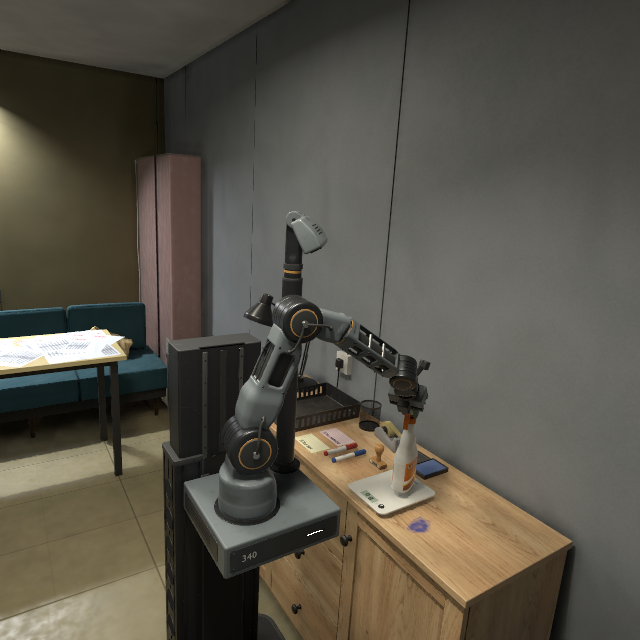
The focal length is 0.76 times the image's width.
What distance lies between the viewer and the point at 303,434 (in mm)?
1829

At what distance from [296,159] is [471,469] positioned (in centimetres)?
161.1

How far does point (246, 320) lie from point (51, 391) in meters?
1.39

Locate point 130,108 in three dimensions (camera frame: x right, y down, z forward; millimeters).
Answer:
(-1539, -1717, 3989)

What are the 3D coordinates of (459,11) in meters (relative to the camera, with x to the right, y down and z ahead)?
(0.428, -0.946, 1.507)

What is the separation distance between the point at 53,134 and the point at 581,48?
12.351 feet

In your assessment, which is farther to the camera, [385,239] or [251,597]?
[385,239]

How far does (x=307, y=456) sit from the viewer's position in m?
1.67

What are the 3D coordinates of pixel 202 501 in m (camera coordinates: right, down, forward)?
(-0.286, 0.442, 1.195)

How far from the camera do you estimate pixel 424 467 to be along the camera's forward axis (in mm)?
1621

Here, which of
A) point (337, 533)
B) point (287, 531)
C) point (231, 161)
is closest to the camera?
point (287, 531)

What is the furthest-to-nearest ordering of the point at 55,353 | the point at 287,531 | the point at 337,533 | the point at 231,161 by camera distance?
the point at 231,161 > the point at 55,353 > the point at 337,533 > the point at 287,531

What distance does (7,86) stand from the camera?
11.590ft

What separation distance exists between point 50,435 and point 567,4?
3581mm

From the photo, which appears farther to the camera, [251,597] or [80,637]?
[80,637]

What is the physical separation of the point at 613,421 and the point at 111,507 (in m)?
2.42

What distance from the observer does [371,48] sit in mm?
1863

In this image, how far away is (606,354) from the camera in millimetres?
1218

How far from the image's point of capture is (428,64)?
163.0 cm

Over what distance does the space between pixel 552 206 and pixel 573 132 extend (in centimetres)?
18.5

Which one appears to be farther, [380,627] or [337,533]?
[380,627]

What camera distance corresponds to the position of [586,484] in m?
1.29

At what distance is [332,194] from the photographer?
2158mm
